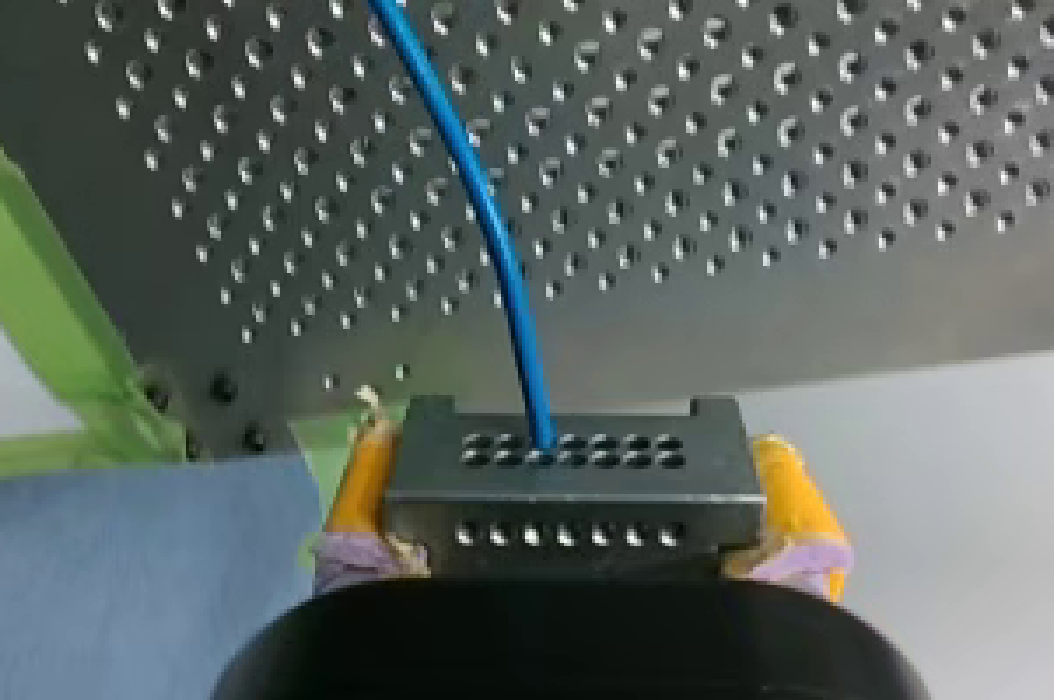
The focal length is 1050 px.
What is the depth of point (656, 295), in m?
0.39
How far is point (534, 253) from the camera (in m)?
0.38
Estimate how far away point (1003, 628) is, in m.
0.54
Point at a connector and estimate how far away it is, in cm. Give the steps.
Location: (572, 477)
Opposite edges: (387, 485), (761, 490)
Apparent span = √((761 − 387)² + (490 − 485)²) = 374 px
Physical span ≈ 4.4 cm
Depth = focal length × physical span ÷ apparent span = 1050 × 4.4 ÷ 374 = 12.4 cm
